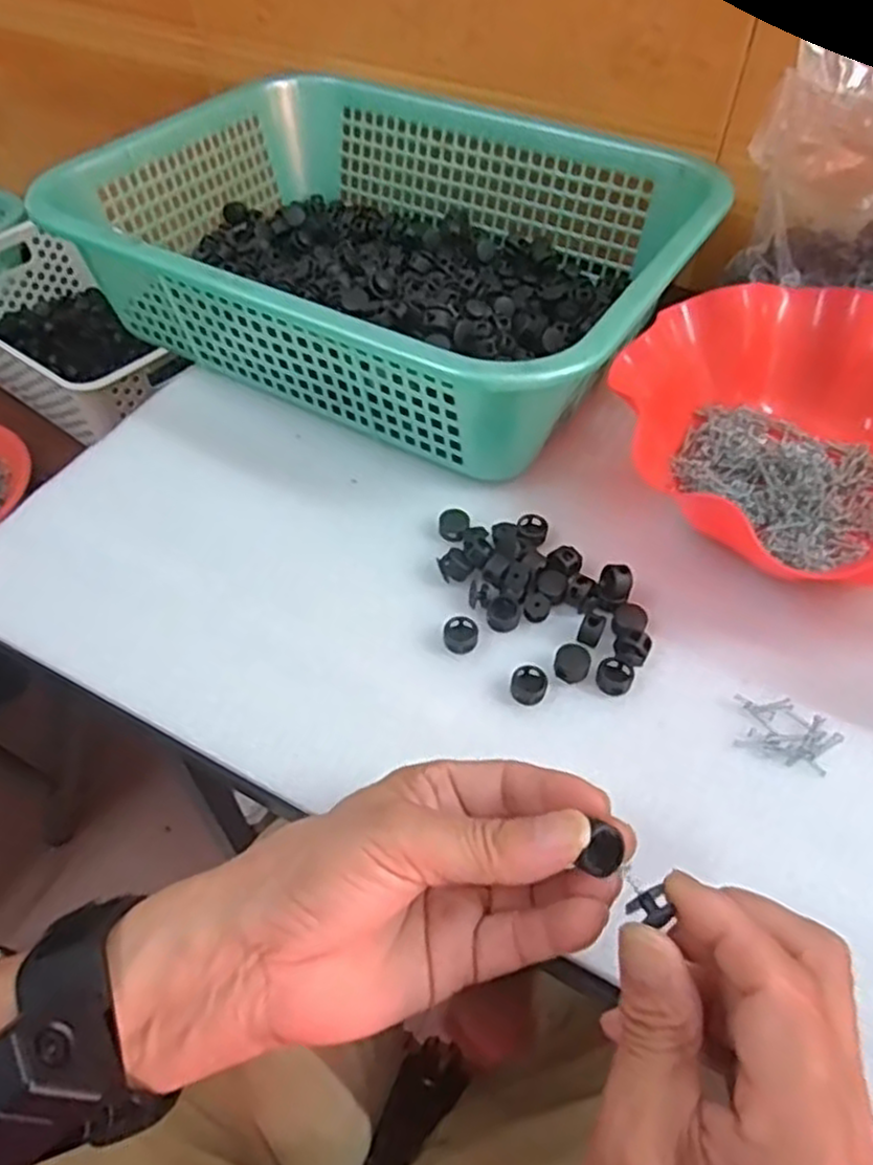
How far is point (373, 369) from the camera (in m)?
0.465
